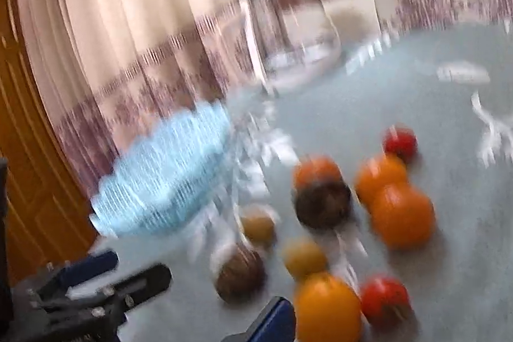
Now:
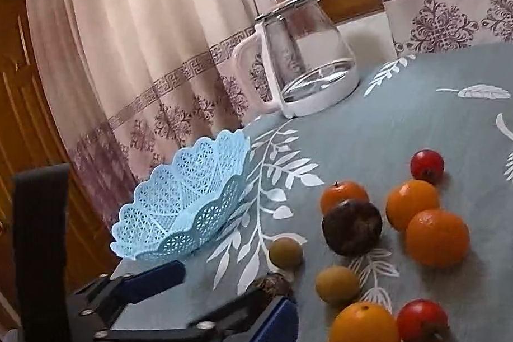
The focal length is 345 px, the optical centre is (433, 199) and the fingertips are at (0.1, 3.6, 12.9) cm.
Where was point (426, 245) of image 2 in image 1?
[392, 223]
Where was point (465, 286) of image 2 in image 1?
[429, 265]
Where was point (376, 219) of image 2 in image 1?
[345, 195]
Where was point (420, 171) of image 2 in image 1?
[393, 149]
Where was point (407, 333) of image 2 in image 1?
[369, 309]
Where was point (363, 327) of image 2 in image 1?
[329, 303]
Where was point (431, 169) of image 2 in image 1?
[402, 147]
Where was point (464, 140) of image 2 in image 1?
[439, 118]
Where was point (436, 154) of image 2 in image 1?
[409, 133]
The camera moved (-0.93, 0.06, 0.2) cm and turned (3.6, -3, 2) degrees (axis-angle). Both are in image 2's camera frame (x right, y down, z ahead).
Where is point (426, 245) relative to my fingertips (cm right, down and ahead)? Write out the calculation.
Match in image 1: (392, 223)
Lens distortion: small
Corrected for the turn = (392, 223) rotated by (-3.6, 3, -2) degrees = (411, 246)
Shift in x = 411 − 426 = -15 px
Pixels from centre = 411 − 433 = -22 px
Depth = (focal length × move right − pixels from centre × move ahead) / shift = (345 × (-0.93) − (-22) × 0.2) / (-15) = (-320.85 − (-4.4)) / (-15) = -316.45 / (-15) = 21.1 cm
Right of the camera = (x − centre x) × depth / focal length = (426 − 433) × 21.1 / 345 = -0.4 cm
Down from the camera = (y − centre y) × depth / focal length = (245 − 199) × 21.1 / 345 = 2.8 cm
From the fingertips = (right, down, depth) − fingertips = (-0.4, 2.8, 21.1) − (0.1, 3.6, 12.9) = (-0.5, -0.8, 8.2) cm
Would the fingertips close on that exact spot? no
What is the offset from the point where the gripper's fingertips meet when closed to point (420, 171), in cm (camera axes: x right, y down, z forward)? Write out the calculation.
Match in image 1: (393, 149)
Lens distortion: too large to triangulate
Depth by eye ≈ 28.1 cm
Right of the camera = (x − centre x) × depth / focal length = (420 − 433) × 28.1 / 345 = -1.1 cm
Down from the camera = (y − centre y) × depth / focal length = (171 − 199) × 28.1 / 345 = -2.3 cm
From the fingertips = (right, down, depth) − fingertips = (-1.1, -2.3, 28.1) − (0.1, 3.6, 12.9) = (-1.2, -5.9, 15.2) cm
Would the fingertips close on that exact spot? no
